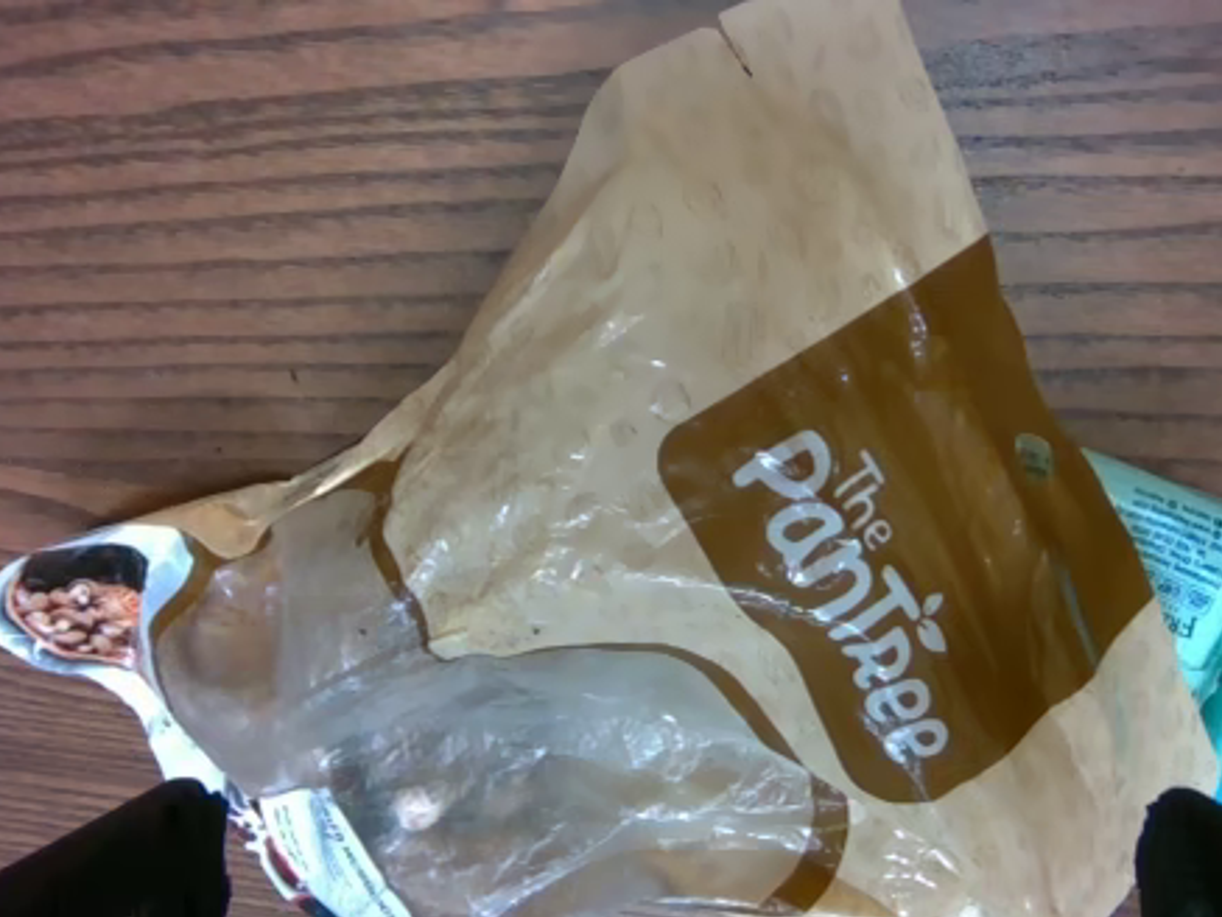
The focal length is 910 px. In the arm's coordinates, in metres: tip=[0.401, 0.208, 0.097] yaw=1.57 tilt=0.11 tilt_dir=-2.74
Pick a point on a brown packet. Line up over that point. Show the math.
Brown packet: at (692, 633)
Spot straight below the gripper: (717, 649)
Gap right in the picture ≈ -0.004 m
Gap up in the picture ≈ 0.003 m
Picture right, in the arm's axes = (cos(yaw), sin(yaw)) = (cos(1.57), sin(1.57)) = (0.001, 1.000)
Picture up, in the arm's axes = (-sin(yaw), cos(yaw)) = (-1.000, 0.001)
Move = gap right × picture right + gap up × picture up = -0.004 × (0.001, 1.000) + 0.003 × (-1.000, 0.001) = (-0.003, -0.004) m
New position = tip + move = (0.401, 0.208) + (-0.003, -0.004) = (0.398, 0.204) m
Length of the move = √((-0.003)² + (-0.004)²) = 0.005 m
Lined up before the move (within 0.02 m)? 0.005 < 0.02, so yes
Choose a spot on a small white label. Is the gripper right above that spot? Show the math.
Small white label: at (311, 837)
Spot straight below the gripper: (717, 649)
Gap right in the picture ≈ -0.084 m
Gap up in the picture ≈ -0.061 m
Picture right, in the arm's axes = (cos(yaw), sin(yaw)) = (cos(1.57), sin(1.57)) = (0.001, 1.000)
Picture up, in the arm's axes = (-sin(yaw), cos(yaw)) = (-1.000, 0.001)
Move = gap right × picture right + gap up × picture up = -0.084 × (0.001, 1.000) + (-0.061) × (-1.000, 0.001) = (0.061, -0.084) m
New position = tip + move = (0.401, 0.208) + (0.061, -0.084) = (0.462, 0.124) m
Length of the move = √(0.061² + (-0.084)²) = 0.104 m
Lined up (within 0.02 m)? 0.104 ≥ 0.02, so no
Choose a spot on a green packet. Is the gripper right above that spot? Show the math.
Green packet: at (1206, 540)
Spot straight below the gripper: (717, 649)
Gap right in the picture ≈ 0.083 m
Gap up in the picture ≈ 0.007 m
Picture right, in the arm's axes = (cos(yaw), sin(yaw)) = (cos(1.57), sin(1.57)) = (0.001, 1.000)
Picture up, in the arm's axes = (-sin(yaw), cos(yaw)) = (-1.000, 0.001)
Move = gap right × picture right + gap up × picture up = 0.083 × (0.001, 1.000) + 0.007 × (-1.000, 0.001) = (-0.007, 0.083) m
New position = tip + move = (0.401, 0.208) + (-0.007, 0.083) = (0.394, 0.291) m
Length of the move = √((-0.007)² + 0.083²) = 0.083 m
Lined up (within 0.02 m)? 0.083 ≥ 0.02, so no
